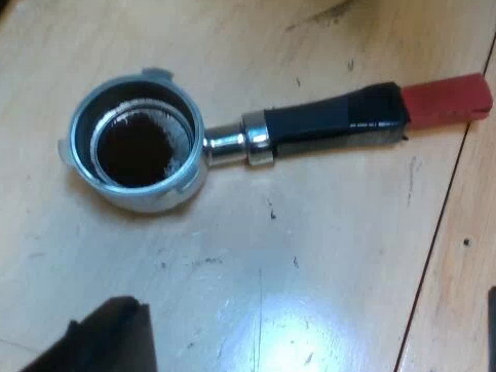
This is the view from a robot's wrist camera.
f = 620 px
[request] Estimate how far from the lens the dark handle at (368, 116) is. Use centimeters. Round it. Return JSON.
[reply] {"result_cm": 31}
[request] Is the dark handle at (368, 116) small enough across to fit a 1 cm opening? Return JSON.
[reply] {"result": false}
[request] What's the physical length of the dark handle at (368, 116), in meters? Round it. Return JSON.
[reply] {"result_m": 0.07}
